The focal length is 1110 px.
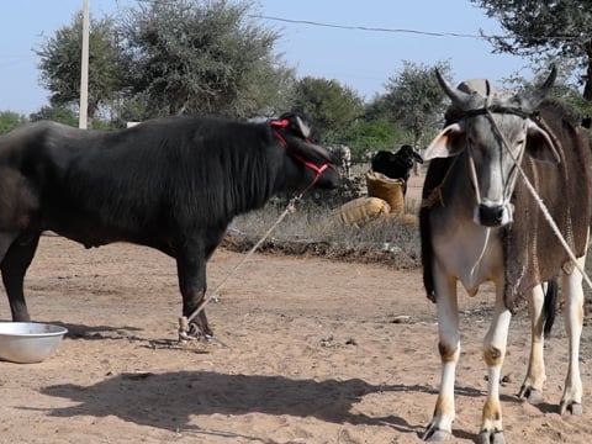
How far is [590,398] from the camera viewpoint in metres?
8.37

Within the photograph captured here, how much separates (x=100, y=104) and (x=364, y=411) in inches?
1416

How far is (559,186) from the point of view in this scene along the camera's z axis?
24.7ft

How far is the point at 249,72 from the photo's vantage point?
111 ft

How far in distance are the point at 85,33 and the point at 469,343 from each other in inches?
645

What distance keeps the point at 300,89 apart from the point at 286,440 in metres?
55.3

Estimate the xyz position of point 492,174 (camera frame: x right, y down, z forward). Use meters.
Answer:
(1.12, -0.27, 6.32)

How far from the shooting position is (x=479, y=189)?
639cm

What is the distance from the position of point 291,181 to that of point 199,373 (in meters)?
2.35

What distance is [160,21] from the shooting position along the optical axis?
32.8 metres

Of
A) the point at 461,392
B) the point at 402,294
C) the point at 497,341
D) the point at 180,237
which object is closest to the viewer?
the point at 497,341

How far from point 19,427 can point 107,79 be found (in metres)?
32.7

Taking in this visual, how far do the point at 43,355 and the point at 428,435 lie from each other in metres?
3.87

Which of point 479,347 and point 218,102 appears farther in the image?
point 218,102

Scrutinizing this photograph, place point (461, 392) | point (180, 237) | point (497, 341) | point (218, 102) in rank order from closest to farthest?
1. point (497, 341)
2. point (461, 392)
3. point (180, 237)
4. point (218, 102)

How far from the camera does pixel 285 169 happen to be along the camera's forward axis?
10657 millimetres

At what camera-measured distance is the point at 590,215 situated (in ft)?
26.6

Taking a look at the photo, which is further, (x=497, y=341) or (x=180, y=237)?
(x=180, y=237)

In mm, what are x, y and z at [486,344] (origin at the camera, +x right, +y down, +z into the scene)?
(1217, 784, 7105)

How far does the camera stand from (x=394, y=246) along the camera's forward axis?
59.7ft

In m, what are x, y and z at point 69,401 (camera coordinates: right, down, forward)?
(-1.67, 1.33, 8.15)

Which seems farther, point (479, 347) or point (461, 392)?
point (479, 347)

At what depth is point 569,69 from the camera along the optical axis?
71.9ft
